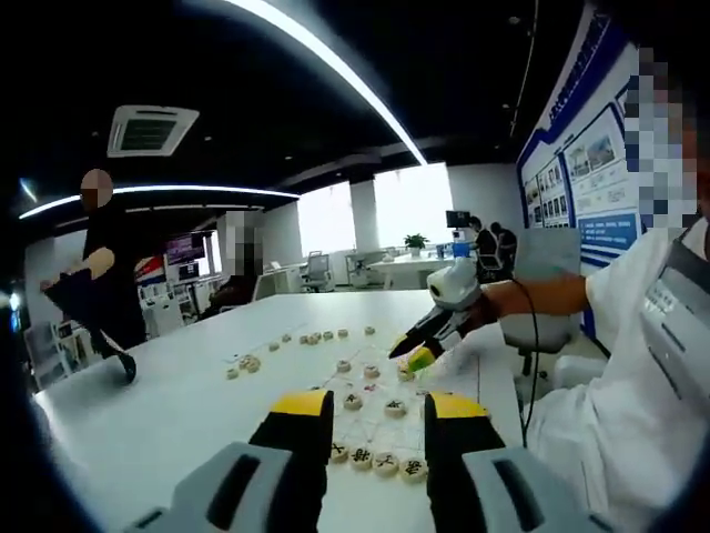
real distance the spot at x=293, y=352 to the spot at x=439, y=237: 4.52 metres
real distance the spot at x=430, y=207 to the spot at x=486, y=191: 1.24 metres
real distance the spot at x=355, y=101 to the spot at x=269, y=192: 3.22 metres
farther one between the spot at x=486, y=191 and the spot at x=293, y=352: the spot at x=486, y=191
